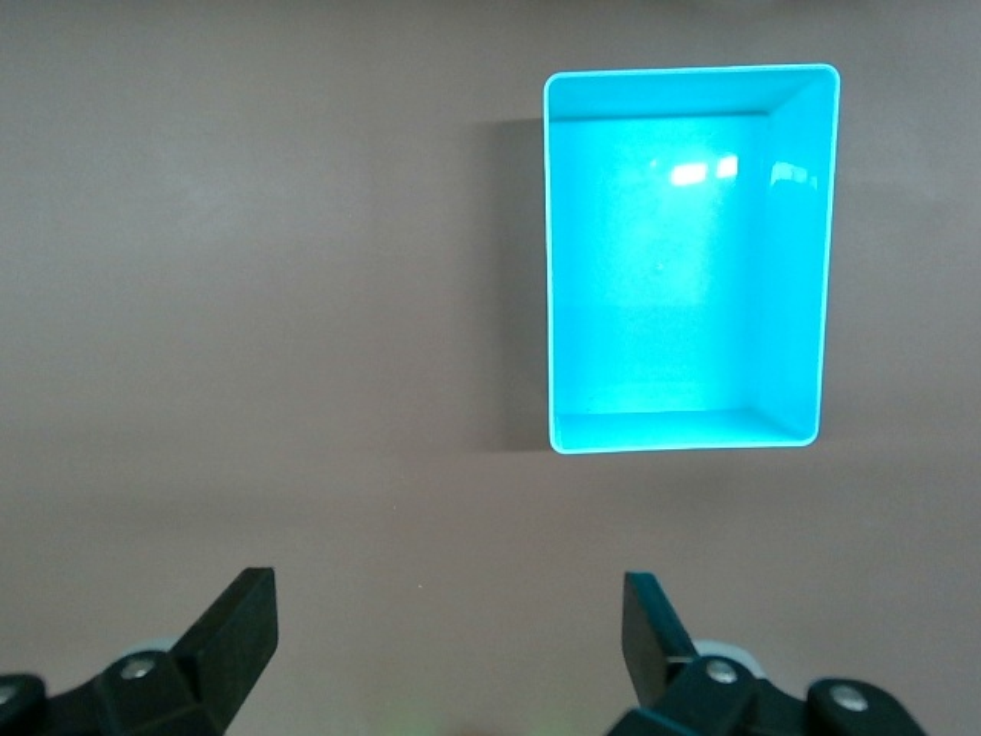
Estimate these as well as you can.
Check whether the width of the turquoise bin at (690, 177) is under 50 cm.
Yep
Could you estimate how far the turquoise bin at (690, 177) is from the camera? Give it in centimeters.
Roughly 58.7 cm from the viewpoint.
